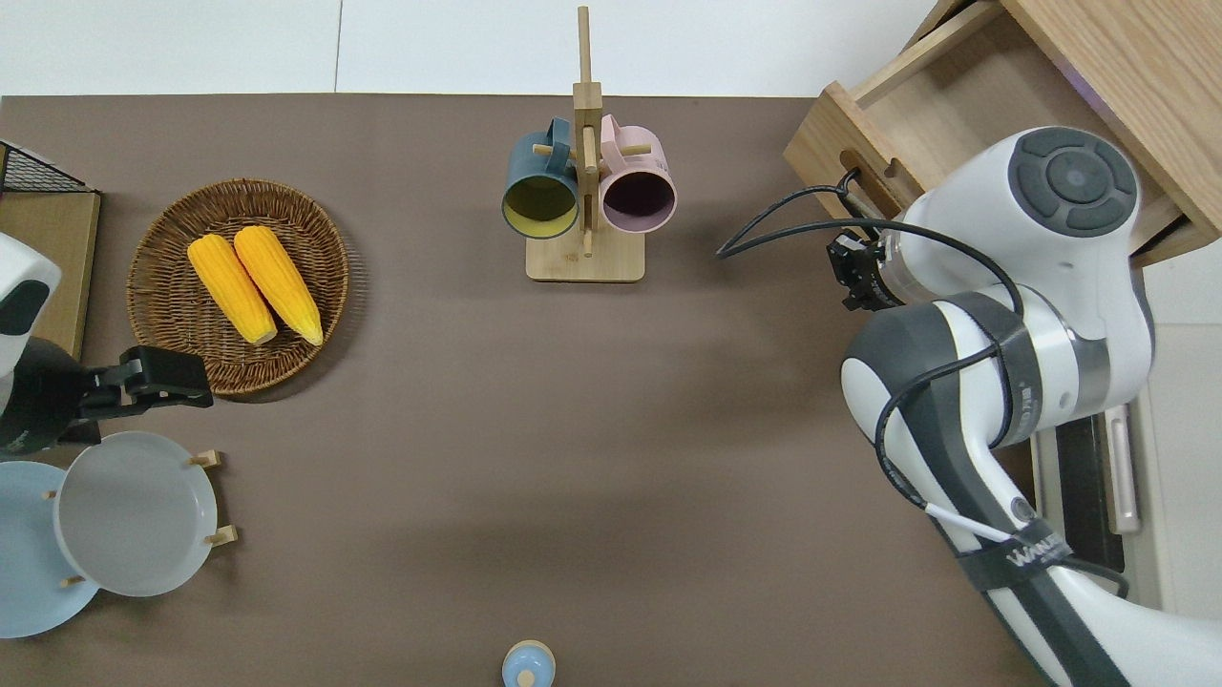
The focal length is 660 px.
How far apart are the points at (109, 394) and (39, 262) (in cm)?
11.1
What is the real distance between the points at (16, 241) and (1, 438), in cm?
11.0
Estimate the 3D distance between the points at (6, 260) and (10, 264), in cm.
0.4
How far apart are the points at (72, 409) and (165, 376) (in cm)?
5.2
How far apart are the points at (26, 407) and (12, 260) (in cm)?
8.6
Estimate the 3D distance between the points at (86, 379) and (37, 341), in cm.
3.3
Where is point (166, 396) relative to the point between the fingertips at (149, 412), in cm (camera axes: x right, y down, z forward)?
4.9, -1.7, -5.2
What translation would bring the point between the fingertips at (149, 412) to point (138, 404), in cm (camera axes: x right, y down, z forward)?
4.0, -1.3, -6.7
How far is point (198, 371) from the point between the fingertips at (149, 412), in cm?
8.8
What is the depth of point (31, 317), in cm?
35.3
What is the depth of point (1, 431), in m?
0.36
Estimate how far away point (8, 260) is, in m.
0.34
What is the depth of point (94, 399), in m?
0.42
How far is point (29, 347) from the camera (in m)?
0.38
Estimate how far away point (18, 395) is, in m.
0.36
